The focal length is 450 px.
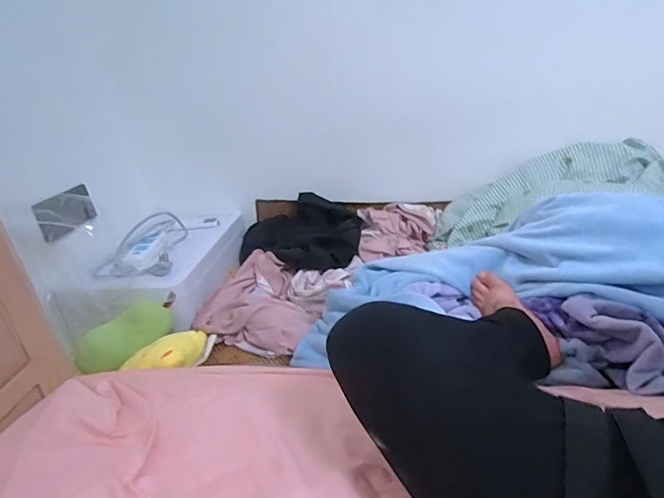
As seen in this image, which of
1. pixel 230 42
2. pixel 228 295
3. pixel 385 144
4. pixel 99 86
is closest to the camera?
pixel 228 295

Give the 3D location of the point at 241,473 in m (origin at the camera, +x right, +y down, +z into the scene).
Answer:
(-0.095, 0.234, 0.465)

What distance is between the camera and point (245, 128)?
1.231 meters

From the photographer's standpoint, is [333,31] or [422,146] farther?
[422,146]

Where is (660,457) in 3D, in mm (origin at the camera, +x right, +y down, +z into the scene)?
(235, 149, 318)

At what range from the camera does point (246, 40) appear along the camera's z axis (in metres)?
1.223

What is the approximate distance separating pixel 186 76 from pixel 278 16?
307 mm

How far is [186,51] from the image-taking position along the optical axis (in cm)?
115.8

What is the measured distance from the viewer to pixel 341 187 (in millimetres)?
1358

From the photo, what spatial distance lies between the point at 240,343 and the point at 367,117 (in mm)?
819

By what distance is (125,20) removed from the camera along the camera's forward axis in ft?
3.481

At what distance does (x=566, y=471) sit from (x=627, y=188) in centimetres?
84.1

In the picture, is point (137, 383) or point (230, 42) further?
point (230, 42)

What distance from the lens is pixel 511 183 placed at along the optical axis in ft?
3.558

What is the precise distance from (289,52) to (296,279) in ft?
2.272

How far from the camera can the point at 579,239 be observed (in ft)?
2.528

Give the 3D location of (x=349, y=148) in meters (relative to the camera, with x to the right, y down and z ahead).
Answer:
(0.054, -0.302, 1.343)

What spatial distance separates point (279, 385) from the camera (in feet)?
1.959

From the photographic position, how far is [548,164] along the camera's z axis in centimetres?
108.8

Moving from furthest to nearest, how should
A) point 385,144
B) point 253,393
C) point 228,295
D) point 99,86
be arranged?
point 385,144 → point 99,86 → point 228,295 → point 253,393

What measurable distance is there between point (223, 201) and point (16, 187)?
1.552 ft

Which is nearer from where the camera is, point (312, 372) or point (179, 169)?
point (312, 372)

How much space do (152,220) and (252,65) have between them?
1.691 feet
